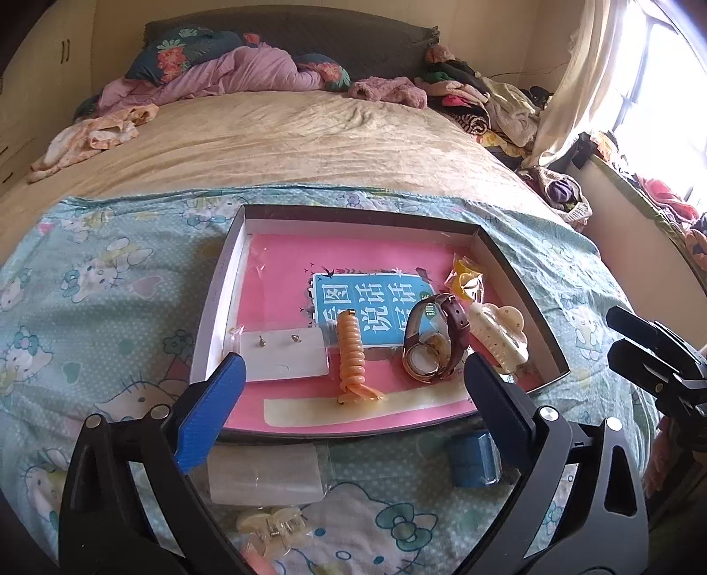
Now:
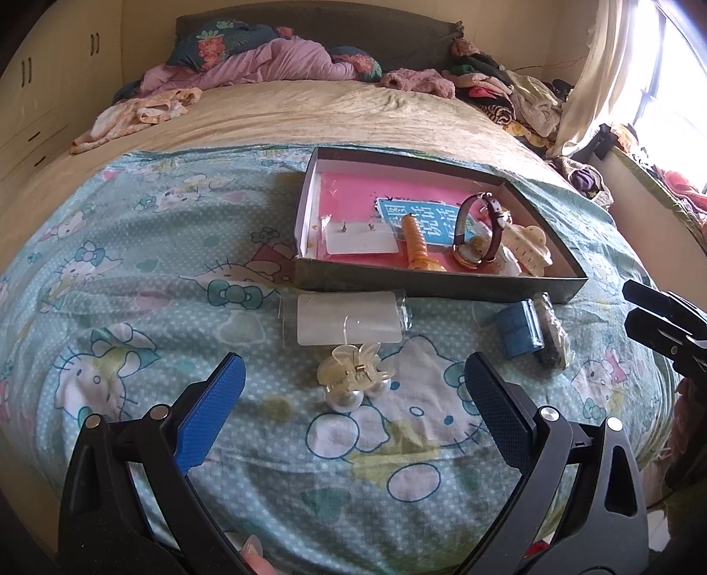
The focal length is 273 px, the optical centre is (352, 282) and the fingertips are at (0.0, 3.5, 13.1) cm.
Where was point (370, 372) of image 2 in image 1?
[287, 536]
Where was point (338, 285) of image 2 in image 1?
[249, 440]
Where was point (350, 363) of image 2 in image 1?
[264, 528]
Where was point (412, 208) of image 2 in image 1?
[356, 288]
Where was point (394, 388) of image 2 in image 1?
[319, 534]
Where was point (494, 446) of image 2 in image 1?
out of view
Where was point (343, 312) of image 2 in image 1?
[256, 470]
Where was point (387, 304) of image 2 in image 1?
[307, 459]
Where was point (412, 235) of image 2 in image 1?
[347, 349]
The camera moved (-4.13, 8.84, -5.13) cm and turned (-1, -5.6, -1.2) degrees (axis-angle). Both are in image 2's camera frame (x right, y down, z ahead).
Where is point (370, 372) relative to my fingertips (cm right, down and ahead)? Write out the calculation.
Same point in image 1: (287, 536)
Lens distortion: too large to triangulate
Depth by eye ≈ 15.7 cm
Right of the camera ≈ 1.1 cm
Down from the camera ≈ 5.4 cm
Offset = (right, down, depth) - fingertips = (1.1, 5.4, 15.7) - (0.0, 3.5, 13.1) = (1.1, 1.9, 2.6) cm
Between the fingers? no
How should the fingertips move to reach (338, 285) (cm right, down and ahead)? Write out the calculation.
Same point in image 1: (249, 440)
Lens distortion: too large to triangulate
Depth by eye ≈ 19.2 cm
Right of the camera = (x - centre x) * depth / focal length = (338 - 352) * 19.2 / 273 = -1.0 cm
Down from the camera = (y - centre y) * depth / focal length = (285 - 282) * 19.2 / 273 = 0.2 cm
Offset = (right, down, depth) - fingertips = (-1.0, 0.2, 19.2) - (0.0, 3.5, 13.1) = (-1.0, -3.3, 6.1) cm
Between the fingers? no
